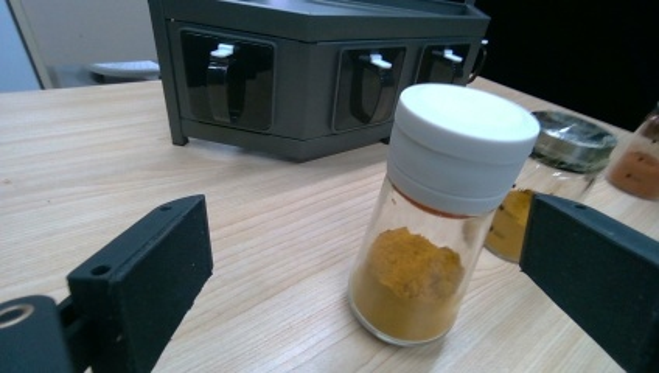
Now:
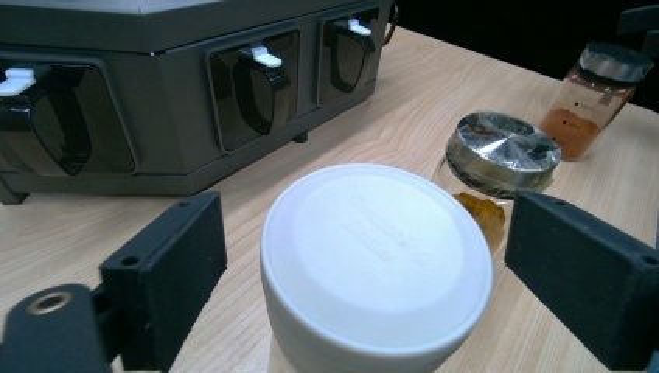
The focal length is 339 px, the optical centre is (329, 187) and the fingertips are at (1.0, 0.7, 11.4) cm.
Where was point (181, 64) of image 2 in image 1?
[323, 54]
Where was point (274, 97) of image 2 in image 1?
[380, 92]
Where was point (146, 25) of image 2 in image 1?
[311, 23]
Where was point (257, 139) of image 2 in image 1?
[358, 127]
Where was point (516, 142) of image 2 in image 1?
[579, 129]
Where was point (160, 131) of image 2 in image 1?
[293, 100]
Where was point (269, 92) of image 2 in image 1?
[377, 88]
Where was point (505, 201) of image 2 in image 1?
[561, 172]
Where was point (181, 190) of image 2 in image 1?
[295, 154]
